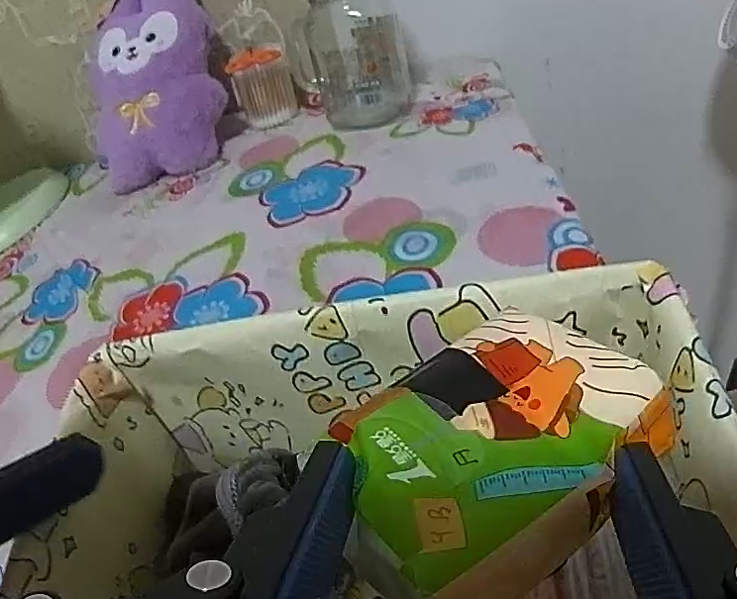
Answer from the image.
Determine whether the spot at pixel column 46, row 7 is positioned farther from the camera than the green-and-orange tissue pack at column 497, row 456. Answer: Yes.
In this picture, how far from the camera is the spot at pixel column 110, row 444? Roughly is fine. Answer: 0.19 m.
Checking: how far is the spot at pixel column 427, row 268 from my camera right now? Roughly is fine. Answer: 0.36 m.
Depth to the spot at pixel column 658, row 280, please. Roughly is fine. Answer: 0.17 m.
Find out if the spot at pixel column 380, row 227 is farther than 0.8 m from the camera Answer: No.
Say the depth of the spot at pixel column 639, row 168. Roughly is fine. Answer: 0.73 m.
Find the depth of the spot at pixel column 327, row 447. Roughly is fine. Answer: 0.12 m.
